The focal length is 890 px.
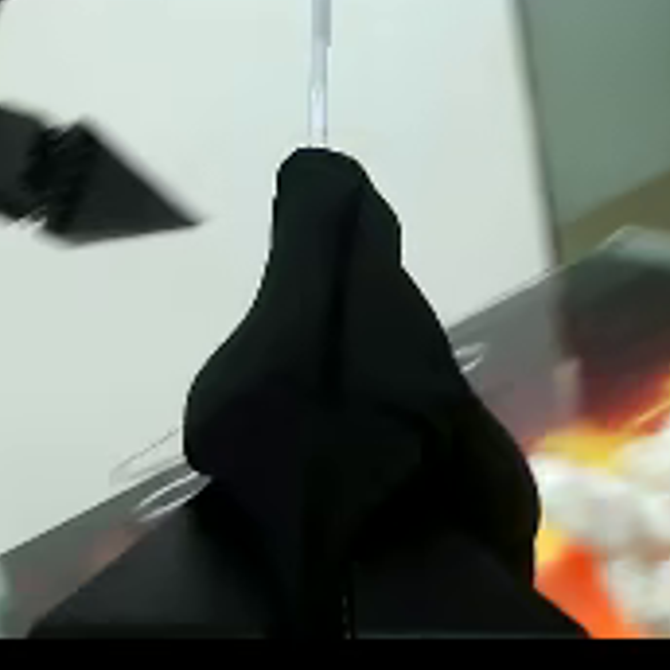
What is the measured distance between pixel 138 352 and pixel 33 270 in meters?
0.181

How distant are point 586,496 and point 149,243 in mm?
683

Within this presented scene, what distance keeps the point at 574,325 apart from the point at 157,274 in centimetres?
58.9

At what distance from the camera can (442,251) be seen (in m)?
1.426

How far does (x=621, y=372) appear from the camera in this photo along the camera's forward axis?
3.654ft

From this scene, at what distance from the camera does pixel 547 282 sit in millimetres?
1455

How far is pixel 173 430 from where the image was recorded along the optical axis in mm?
1275

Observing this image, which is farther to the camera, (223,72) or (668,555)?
(223,72)

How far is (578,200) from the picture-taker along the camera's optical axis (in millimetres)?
2156

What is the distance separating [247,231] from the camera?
4.142ft

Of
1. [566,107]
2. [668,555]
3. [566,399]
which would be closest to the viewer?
[668,555]

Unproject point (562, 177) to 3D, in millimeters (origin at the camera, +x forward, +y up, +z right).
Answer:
(2122, 369, 532)

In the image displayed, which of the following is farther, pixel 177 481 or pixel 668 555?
pixel 177 481

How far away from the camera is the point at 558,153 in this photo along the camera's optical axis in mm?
2098

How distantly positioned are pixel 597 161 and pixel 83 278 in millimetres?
1410

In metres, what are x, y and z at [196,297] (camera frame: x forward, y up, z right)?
(1.253, 0.052, -0.195)

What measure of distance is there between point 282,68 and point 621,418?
0.641 metres

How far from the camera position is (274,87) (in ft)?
4.035

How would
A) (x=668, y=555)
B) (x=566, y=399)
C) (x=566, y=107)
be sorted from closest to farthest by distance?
(x=668, y=555) < (x=566, y=399) < (x=566, y=107)

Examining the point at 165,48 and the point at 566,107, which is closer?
the point at 165,48

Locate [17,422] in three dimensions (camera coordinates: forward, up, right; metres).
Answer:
(1.174, -0.117, -0.424)

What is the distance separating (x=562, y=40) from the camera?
2015 millimetres

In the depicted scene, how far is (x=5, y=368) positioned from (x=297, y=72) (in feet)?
1.845
